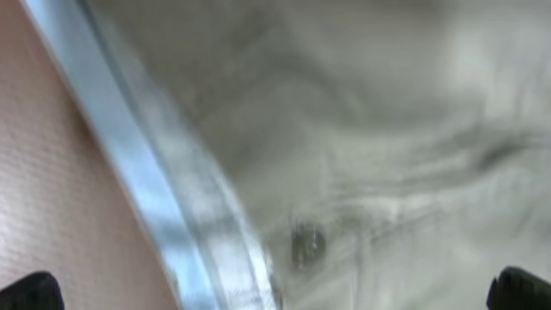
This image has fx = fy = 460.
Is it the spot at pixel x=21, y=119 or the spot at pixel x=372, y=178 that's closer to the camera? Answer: the spot at pixel x=21, y=119
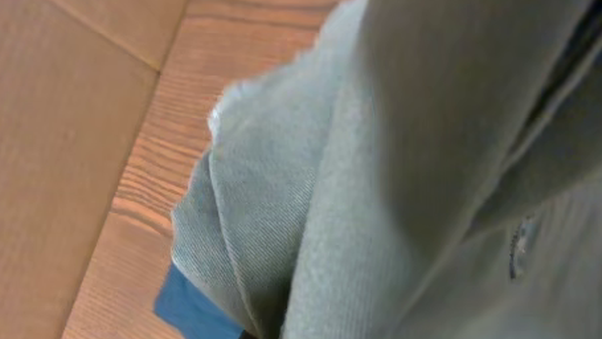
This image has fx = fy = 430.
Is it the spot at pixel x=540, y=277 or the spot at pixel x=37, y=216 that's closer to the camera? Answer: the spot at pixel x=540, y=277
